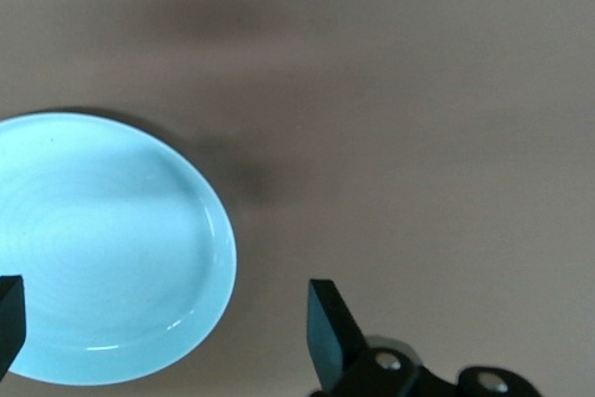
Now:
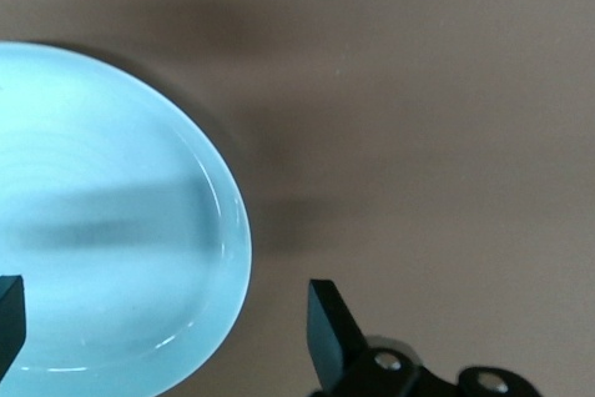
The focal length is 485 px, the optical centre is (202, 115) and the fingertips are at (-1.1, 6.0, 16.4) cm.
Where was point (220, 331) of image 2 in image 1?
[214, 316]
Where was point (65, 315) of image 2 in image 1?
[95, 306]
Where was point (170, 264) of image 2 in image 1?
[174, 266]
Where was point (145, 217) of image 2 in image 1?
[155, 231]
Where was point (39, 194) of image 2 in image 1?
[75, 215]
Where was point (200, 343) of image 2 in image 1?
[200, 326]
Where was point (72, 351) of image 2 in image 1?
[103, 334]
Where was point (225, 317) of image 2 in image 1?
[217, 307]
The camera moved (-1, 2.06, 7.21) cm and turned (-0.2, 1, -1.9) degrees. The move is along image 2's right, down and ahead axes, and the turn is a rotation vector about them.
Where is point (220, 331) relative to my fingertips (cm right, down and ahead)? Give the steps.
Same point in image 1: (214, 316)
Lens distortion: small
With the camera's turn undone = (214, 316) rotated by (0.2, -1, 1.9) degrees = (199, 314)
Disparity in x = 199 - 220 = -21 px
Pixels from centre = 199 - 202 = -3 px
Depth = (focal length * move right - pixels from centre * move ahead) / disparity = (485 * (-1) - (-3) * 7.21) / (-21) = (-485 - (-21.63)) / (-21) = -463.37 / (-21) = 22.1 cm
Right of the camera = (x - centre x) * depth / focal length = (220 - 202) * 22.1 / 485 = 0.8 cm
Down from the camera = (y - centre y) * depth / focal length = (331 - 115) * 22.1 / 485 = 9.8 cm
From the fingertips = (right, down, depth) - fingertips = (0.8, 9.8, 22.1) - (-1.1, 6.0, 16.4) = (1.9, 3.8, 5.7) cm
Would the fingertips close on that exact spot? no
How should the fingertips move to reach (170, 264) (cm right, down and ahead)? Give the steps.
Same point in image 1: (174, 266)
Lens distortion: small
With the camera's turn undone = (174, 266) rotated by (0.2, -1, 1.9) degrees = (161, 263)
Disparity in x = 161 - 170 = -9 px, too small to triangulate
Depth ~ 22.1 cm
Right of the camera = (x - centre x) * depth / focal length = (170 - 202) * 22.1 / 485 = -1.5 cm
Down from the camera = (y - centre y) * depth / focal length = (264 - 115) * 22.1 / 485 = 6.8 cm
From the fingertips = (right, down, depth) - fingertips = (-1.5, 6.8, 22.1) - (-1.1, 6.0, 16.4) = (-0.4, 0.8, 5.7) cm
Would the fingertips close on that exact spot? no
